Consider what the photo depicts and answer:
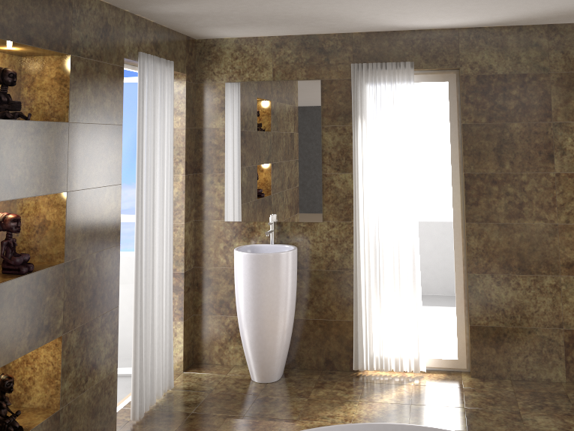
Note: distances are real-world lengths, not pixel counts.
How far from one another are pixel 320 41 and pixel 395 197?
131cm

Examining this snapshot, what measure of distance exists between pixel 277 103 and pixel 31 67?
2.00 metres

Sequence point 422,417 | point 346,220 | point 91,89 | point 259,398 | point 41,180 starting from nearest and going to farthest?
1. point 41,180
2. point 91,89
3. point 422,417
4. point 259,398
5. point 346,220

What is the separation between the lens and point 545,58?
177 inches

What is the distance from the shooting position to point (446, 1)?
12.1 feet

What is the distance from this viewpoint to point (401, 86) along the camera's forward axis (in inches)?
186

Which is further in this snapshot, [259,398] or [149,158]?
[259,398]

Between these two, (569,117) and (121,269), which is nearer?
(569,117)

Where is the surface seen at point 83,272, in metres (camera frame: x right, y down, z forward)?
(-1.09, 0.29, 3.70)

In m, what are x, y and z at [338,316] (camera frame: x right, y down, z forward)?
(0.38, 0.72, 5.06)

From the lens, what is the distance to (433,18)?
4226 mm

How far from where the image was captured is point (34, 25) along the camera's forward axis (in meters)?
3.07

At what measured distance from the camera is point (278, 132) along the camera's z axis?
5003mm

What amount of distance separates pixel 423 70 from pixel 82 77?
2.54 meters

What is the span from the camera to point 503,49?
455 centimetres

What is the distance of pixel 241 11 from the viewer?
398 cm

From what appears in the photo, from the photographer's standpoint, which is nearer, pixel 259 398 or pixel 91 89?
pixel 91 89

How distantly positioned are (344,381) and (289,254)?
3.15 ft

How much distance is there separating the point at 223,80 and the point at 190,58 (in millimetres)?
309

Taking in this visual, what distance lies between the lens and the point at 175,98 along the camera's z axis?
195 inches

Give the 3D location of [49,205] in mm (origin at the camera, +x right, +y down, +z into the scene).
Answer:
(-1233, -63, 3504)

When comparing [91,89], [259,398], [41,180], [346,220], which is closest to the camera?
[41,180]

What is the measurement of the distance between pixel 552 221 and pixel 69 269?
10.5 feet
